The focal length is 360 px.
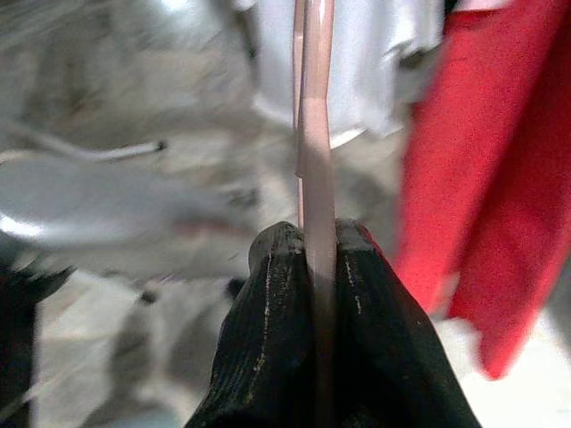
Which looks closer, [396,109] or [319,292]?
[319,292]

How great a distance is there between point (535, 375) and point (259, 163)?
0.78 m

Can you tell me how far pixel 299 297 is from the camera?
0.208 feet

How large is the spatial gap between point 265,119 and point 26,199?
89.5 centimetres

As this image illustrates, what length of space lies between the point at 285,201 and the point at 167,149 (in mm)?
446

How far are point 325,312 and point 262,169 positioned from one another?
0.95 m

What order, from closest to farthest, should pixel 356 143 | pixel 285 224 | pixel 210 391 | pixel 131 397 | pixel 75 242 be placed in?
pixel 210 391 < pixel 285 224 < pixel 75 242 < pixel 131 397 < pixel 356 143

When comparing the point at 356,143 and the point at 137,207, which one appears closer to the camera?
the point at 137,207

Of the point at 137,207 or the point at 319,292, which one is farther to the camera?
the point at 137,207

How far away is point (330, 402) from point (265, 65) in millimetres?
978

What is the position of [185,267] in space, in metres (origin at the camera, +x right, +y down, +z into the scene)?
(-0.101, 0.056, 0.357)

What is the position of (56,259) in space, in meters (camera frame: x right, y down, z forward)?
(-0.177, 0.037, 0.274)

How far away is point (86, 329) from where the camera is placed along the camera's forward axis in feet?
2.97

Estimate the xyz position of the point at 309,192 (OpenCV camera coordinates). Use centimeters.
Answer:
(0.5, -0.4, 7.9)

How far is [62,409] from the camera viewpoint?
0.83 m

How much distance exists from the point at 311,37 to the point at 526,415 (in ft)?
2.65

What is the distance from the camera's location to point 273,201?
944 millimetres

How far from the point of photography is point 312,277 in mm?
70

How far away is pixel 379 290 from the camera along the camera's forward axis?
63 millimetres

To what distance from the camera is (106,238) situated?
28.5 centimetres

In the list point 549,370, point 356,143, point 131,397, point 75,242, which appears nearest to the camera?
point 75,242

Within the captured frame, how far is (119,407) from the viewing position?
810 mm

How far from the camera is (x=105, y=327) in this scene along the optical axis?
2.945 feet
